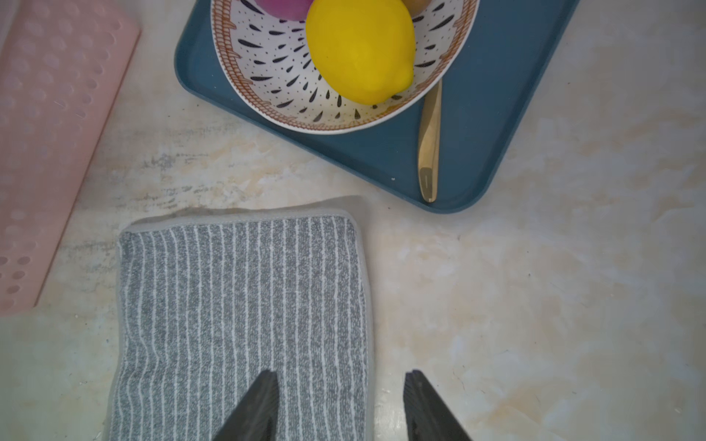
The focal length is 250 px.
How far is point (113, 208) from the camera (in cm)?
25.6
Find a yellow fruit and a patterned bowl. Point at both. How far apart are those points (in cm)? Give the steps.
Yellow fruit: pixel (359, 32), depth ≈ 15.5 cm
Patterned bowl: pixel (268, 66), depth ≈ 21.5 cm
Gap in the image plane ≈ 7.8 cm
Depth gap = 21.5 − 15.5 = 6.0 cm
Straight-line distance = √(gap in the image plane² + depth gap²) = √(7.8² + 6.0²) = 9.8 cm
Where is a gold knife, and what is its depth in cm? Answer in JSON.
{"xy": [430, 126], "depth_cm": 20.1}
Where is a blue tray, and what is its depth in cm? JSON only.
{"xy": [491, 78], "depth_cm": 20.2}
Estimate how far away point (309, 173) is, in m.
0.224
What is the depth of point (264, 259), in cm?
22.7
